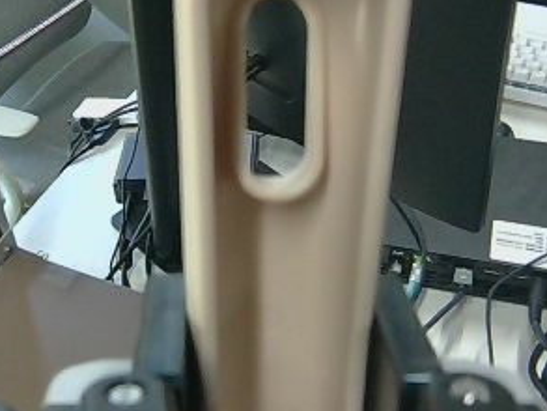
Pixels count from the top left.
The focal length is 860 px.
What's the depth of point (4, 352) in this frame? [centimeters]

73.8 cm

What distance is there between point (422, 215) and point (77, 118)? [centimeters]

45.3 cm

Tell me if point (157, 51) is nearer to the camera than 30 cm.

no

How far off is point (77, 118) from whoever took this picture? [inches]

41.7 in

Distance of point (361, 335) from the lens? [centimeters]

14.5 cm

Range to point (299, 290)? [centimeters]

14.7 cm

